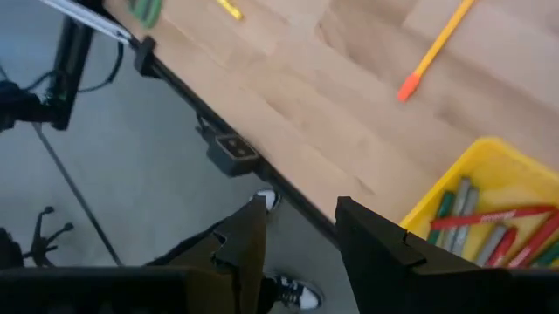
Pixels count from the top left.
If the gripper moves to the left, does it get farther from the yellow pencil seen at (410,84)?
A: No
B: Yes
B

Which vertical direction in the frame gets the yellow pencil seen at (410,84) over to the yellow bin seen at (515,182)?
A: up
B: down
B

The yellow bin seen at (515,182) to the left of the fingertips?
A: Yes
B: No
B

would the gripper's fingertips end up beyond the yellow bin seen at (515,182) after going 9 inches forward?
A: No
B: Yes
B

